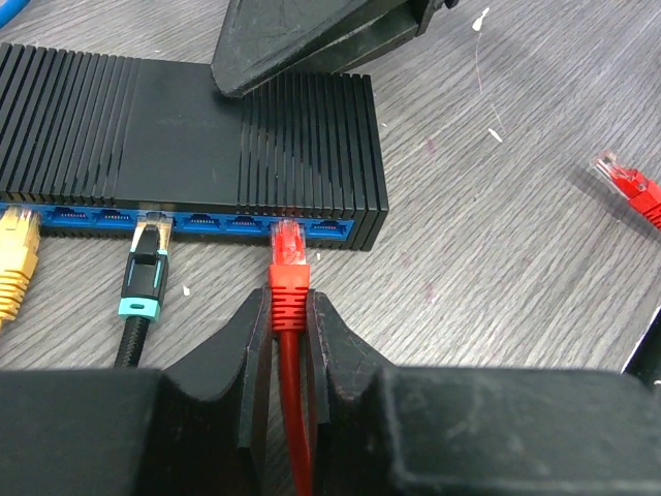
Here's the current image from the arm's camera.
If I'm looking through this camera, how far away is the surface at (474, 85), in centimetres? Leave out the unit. 23
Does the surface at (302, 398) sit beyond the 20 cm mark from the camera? no
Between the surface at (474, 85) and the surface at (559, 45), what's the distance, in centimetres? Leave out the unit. 7
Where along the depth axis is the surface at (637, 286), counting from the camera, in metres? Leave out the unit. 0.19
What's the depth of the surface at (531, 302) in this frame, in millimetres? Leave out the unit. 176
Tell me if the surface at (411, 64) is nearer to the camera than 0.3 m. yes
